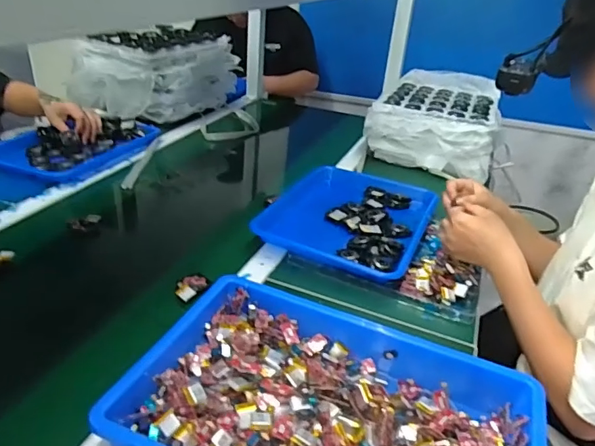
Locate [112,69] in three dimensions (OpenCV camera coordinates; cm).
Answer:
(-44.7, -37.1, 115.8)

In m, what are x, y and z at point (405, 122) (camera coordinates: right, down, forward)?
(0.239, -0.222, 1.078)

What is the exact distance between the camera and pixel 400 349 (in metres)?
0.558

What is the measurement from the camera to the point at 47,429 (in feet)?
1.713

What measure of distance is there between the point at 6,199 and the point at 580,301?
2.933 ft

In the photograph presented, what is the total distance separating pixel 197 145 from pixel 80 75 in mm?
344

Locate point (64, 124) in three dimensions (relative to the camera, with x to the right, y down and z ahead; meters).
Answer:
(-0.500, -0.212, 1.025)

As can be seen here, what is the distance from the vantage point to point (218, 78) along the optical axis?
1.324 metres

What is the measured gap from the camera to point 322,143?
1.790 metres

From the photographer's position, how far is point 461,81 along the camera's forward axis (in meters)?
1.293

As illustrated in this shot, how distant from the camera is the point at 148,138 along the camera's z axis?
3.653 feet

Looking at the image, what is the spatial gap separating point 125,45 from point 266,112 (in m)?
0.772

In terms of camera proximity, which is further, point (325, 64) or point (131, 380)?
point (325, 64)

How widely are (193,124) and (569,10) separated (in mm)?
865

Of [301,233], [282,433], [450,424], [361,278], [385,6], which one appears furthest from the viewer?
[385,6]

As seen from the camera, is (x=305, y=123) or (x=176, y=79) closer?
(x=176, y=79)

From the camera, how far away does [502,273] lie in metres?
0.655

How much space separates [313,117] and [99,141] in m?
0.911

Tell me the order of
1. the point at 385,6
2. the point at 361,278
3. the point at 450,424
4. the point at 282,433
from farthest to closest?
the point at 385,6
the point at 361,278
the point at 450,424
the point at 282,433

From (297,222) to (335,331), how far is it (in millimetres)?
272

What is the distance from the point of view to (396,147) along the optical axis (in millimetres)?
1096

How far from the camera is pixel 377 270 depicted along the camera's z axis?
705 mm

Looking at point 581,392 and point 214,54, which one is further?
point 214,54
